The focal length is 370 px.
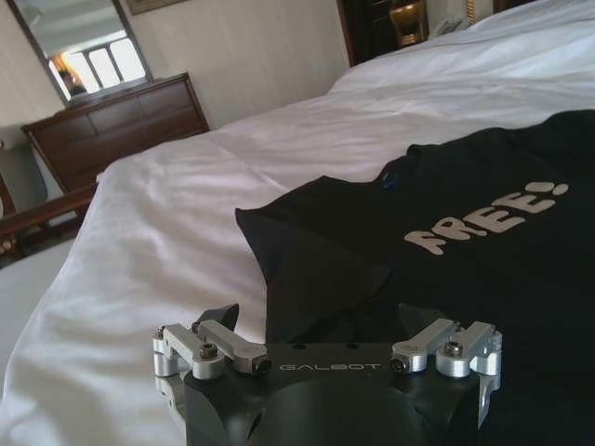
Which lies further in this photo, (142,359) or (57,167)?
(57,167)

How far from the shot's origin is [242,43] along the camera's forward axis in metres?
3.149

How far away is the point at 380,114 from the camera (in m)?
0.861

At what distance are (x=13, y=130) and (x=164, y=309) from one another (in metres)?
2.667

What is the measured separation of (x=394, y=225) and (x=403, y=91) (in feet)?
2.236

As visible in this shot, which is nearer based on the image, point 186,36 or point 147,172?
point 147,172

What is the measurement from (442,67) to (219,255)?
3.126 ft

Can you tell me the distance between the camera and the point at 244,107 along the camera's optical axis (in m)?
3.322

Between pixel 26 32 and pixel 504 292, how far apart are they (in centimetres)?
341.3

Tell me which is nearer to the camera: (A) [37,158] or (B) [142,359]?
(B) [142,359]

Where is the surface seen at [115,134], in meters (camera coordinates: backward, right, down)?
(-2.594, -1.306, -0.669)

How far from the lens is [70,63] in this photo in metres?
2.728

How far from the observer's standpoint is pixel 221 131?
1287 millimetres

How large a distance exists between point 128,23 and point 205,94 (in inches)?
29.52

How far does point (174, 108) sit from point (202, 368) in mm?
2870

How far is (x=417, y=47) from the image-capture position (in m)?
1.302

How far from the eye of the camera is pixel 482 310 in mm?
249

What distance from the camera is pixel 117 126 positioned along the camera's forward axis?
258.6 centimetres

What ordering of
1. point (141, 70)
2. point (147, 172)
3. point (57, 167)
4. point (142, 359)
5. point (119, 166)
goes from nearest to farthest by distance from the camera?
point (142, 359), point (147, 172), point (119, 166), point (57, 167), point (141, 70)

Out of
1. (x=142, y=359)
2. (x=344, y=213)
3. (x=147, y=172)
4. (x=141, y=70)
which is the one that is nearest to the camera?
(x=142, y=359)

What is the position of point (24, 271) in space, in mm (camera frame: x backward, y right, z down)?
(-1122, -848, 135)

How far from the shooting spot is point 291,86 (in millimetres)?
3415

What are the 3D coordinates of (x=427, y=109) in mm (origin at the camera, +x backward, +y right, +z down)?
(-781, 274, -255)
